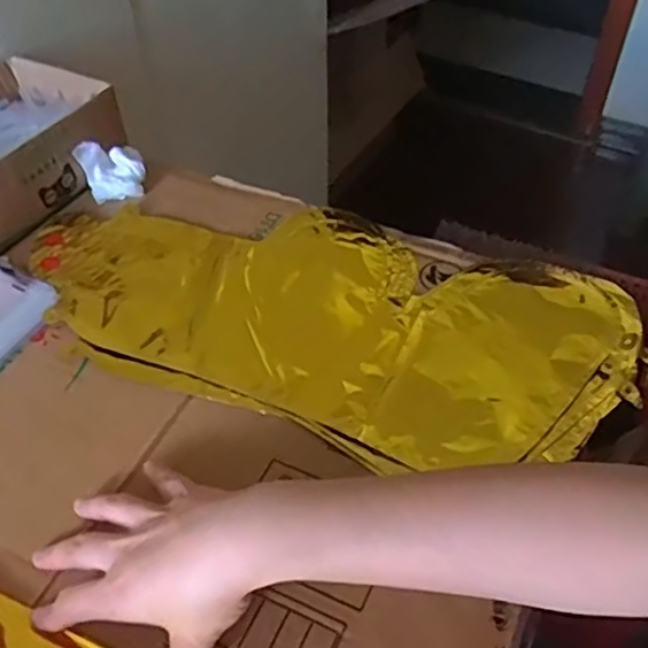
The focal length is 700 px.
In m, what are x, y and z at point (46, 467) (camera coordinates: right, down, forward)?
(-0.177, 0.091, 0.454)

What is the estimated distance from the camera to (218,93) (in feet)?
5.558

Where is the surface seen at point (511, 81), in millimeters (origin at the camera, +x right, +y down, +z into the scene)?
(736, -949, 2725)

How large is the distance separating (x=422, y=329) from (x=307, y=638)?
234mm

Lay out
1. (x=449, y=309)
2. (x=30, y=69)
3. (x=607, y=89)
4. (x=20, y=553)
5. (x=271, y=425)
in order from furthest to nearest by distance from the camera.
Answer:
(x=607, y=89), (x=30, y=69), (x=449, y=309), (x=271, y=425), (x=20, y=553)

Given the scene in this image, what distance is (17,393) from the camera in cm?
49.3

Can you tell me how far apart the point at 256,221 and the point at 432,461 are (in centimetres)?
27.8

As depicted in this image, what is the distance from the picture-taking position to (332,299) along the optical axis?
1.784 ft

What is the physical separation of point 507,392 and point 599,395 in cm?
6.9

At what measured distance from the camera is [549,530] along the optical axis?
0.297 m

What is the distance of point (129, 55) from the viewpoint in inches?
32.72

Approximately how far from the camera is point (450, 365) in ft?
1.637

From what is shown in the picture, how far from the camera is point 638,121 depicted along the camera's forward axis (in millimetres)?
2207

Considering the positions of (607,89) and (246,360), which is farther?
(607,89)

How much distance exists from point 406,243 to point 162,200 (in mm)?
221

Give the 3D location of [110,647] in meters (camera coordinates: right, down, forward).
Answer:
(-0.113, 0.172, 0.377)

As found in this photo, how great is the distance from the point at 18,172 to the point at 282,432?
0.315 m

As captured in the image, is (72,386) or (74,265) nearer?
(72,386)

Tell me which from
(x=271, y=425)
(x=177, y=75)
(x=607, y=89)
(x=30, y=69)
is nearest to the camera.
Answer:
(x=271, y=425)

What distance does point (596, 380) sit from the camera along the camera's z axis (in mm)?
498

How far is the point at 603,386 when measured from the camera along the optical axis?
495 mm

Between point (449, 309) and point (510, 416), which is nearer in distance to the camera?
point (510, 416)

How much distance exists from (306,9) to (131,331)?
3.589 ft
